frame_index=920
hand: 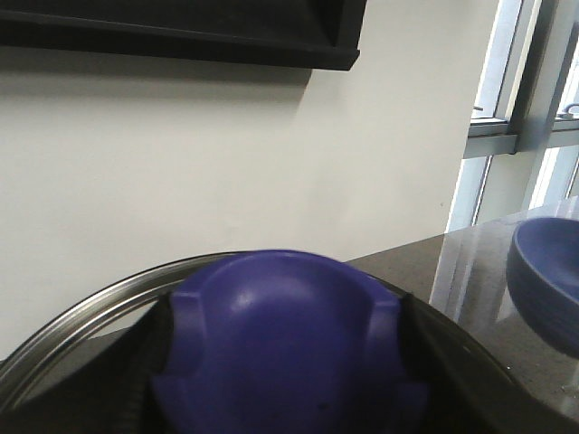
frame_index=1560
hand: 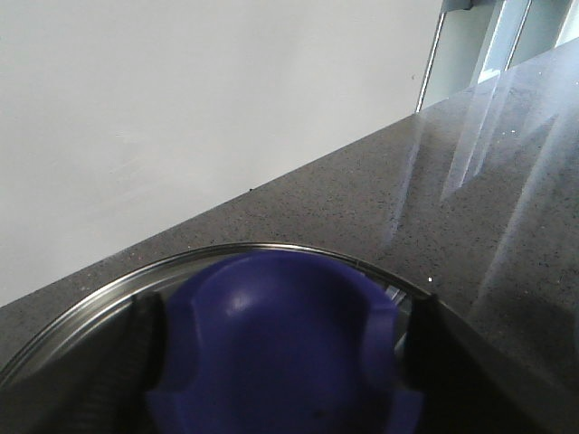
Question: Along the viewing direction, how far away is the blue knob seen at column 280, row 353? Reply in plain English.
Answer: 101 millimetres.

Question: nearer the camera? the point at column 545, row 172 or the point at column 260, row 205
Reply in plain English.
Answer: The point at column 260, row 205 is in front.

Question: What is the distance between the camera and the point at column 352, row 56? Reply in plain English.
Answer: 523 millimetres from the camera.

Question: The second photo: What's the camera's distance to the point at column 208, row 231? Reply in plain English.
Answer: Its depth is about 429 millimetres.

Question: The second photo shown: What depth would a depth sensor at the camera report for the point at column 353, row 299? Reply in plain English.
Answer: The point at column 353, row 299 sits about 105 millimetres away.

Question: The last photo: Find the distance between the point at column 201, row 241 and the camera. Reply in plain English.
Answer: I'd say 416 millimetres.

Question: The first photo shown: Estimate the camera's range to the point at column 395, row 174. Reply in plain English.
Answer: Approximately 711 millimetres.

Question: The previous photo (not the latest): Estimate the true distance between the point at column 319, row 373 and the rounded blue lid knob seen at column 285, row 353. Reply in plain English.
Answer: Looks like 9 millimetres.

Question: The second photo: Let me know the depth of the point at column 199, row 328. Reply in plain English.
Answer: It's about 96 millimetres away.

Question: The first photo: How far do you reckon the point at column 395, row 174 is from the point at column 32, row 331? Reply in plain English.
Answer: Just about 528 millimetres.

